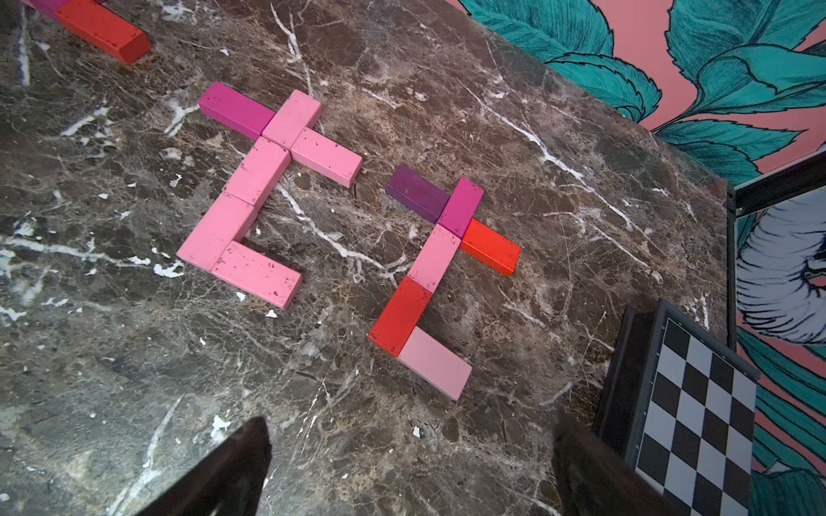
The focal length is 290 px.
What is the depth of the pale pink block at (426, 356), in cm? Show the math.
Physical size ≈ 6.0 cm
Edge pixels: (406, 341), (464, 385)
Size in pixels = √((464 - 406)² + (385 - 341)²) = 73 px
Distance from the camera = focal length · physical size / size in pixels = 290 · 6.0 / 73 = 23.8 cm
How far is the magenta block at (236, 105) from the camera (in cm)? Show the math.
Physical size ≈ 3.1 cm
Edge pixels: (226, 125), (243, 95)
Size in pixels = √((243 - 226)² + (125 - 95)²) = 34 px
Distance from the camera = focal length · physical size / size in pixels = 290 · 3.1 / 34 = 26.4 cm
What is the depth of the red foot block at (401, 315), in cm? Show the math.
Physical size ≈ 5.9 cm
Edge pixels: (382, 347), (419, 285)
Size in pixels = √((419 - 382)² + (347 - 285)²) = 72 px
Distance from the camera = focal length · physical size / size in pixels = 290 · 5.9 / 72 = 23.8 cm
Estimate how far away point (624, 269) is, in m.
0.345
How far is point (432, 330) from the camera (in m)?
0.268
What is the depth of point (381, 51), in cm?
35.1
